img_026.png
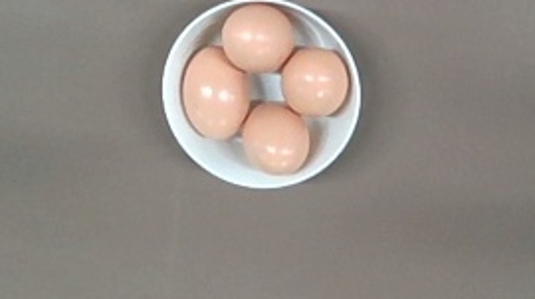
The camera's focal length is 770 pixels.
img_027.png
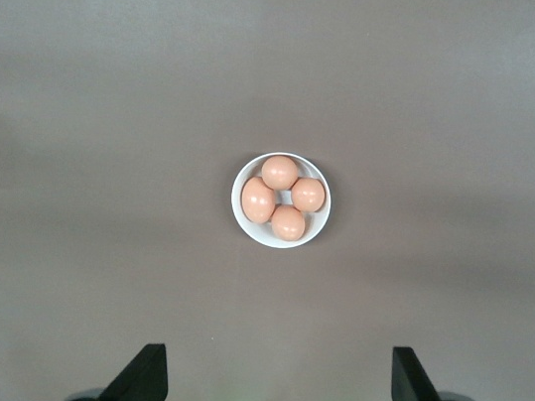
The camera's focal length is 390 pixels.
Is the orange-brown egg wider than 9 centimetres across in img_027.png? No.
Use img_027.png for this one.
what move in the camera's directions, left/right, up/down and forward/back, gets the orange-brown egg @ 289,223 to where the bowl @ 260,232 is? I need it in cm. Left 3.8 centimetres, down 1.2 centimetres and forward 2.1 centimetres.
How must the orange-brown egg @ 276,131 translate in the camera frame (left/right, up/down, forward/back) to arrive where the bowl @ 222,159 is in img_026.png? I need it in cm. Left 3.5 centimetres, down 1.8 centimetres and forward 2.1 centimetres.
